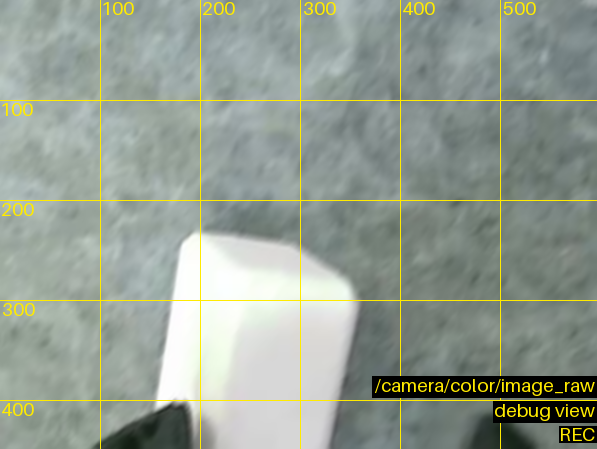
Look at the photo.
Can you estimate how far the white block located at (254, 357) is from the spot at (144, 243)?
38 mm.
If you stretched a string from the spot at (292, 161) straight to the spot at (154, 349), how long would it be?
40 mm.
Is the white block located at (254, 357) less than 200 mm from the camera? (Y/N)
Y.
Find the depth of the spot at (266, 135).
144 mm.
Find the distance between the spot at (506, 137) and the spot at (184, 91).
54 mm.
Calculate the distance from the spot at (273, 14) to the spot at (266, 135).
19 mm.
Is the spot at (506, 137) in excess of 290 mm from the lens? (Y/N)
N.
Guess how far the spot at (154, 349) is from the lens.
147 mm.
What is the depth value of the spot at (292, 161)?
145 mm.
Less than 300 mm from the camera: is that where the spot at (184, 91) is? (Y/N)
Y.
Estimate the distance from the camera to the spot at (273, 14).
142 mm.
